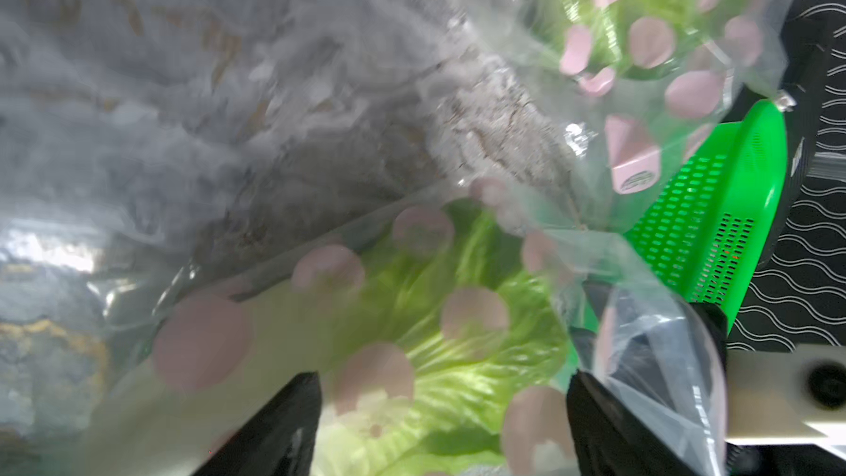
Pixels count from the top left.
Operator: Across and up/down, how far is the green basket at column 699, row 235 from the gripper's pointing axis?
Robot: right by 225 millimeters, down by 55 millimeters
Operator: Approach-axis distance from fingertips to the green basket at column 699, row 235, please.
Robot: about 179 millimeters
